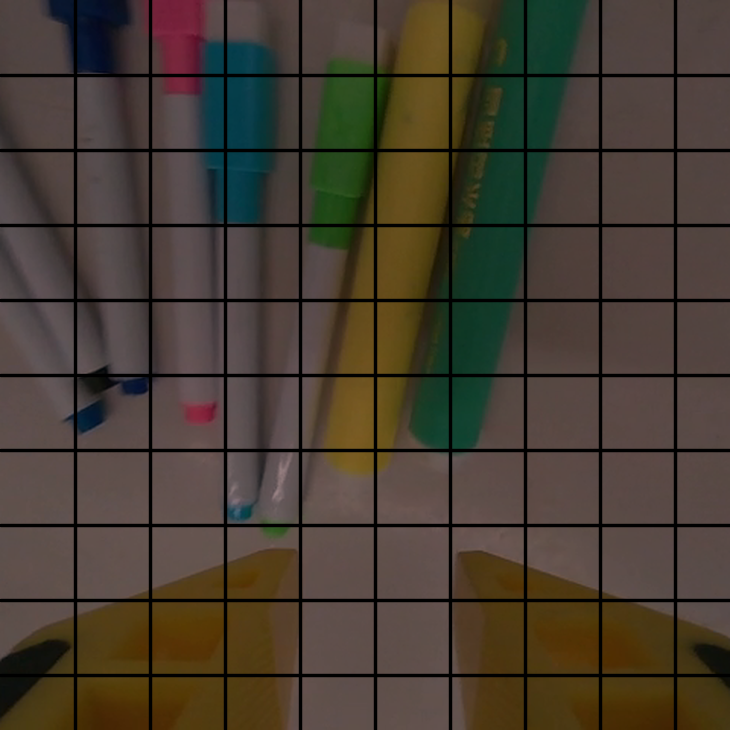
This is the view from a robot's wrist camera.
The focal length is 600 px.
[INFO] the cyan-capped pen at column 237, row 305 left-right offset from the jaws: left by 3 centimetres
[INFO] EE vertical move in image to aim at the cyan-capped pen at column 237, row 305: up
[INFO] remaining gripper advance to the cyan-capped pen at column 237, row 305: 6 centimetres
